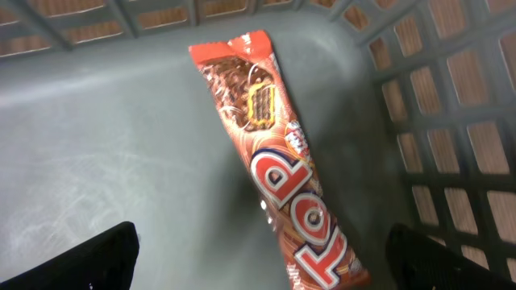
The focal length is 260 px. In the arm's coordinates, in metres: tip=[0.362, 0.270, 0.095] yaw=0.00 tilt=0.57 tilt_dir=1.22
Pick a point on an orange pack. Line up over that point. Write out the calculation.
Orange pack: at (235, 63)
Going straight down, the gripper lands at: (233, 207)
Gap right in the picture ≈ -0.001 m
Gap up in the picture ≈ 0.090 m
Picture right, in the arm's axes = (cos(yaw), sin(yaw)) = (cos(0.00), sin(0.00)) = (1.000, 0.000)
Picture up, in the arm's axes = (-sin(yaw), cos(yaw)) = (0.000, 1.000)
Move = gap right * picture right + gap up * picture up = -0.001 * (1.000, 0.000) + 0.090 * (0.000, 1.000) = (-0.001, 0.090) m
New position = tip + move = (0.362, 0.270) + (-0.001, 0.090) = (0.361, 0.360) m
Length of the move = sqrt((-0.001)^2 + 0.090^2) = 0.090 m
Already lined up (within 0.02 m)? 0.090 >= 0.02, so no
